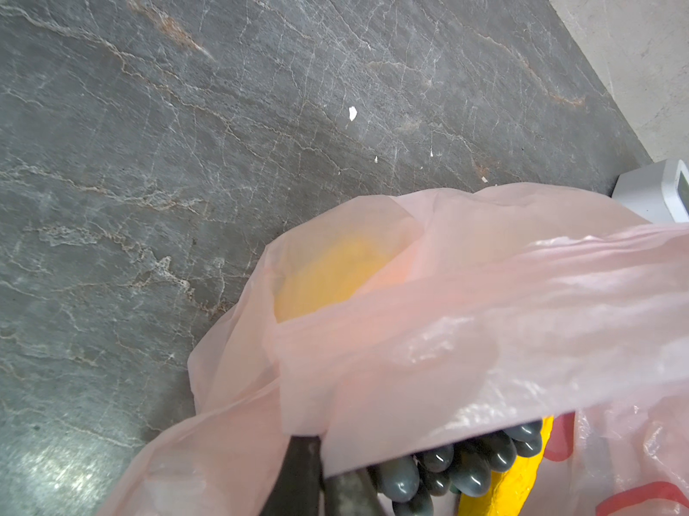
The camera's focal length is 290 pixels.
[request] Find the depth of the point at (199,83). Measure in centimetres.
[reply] Roughly 15.4 cm from the viewpoint.
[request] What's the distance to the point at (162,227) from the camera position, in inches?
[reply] The camera is 5.4 in from the point at (162,227).
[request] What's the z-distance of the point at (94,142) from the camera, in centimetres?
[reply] Approximately 12.8 cm.
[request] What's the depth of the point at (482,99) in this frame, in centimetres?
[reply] 26.8 cm or so.
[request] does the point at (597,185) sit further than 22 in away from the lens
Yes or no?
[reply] No.
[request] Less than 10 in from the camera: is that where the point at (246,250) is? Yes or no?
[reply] Yes.
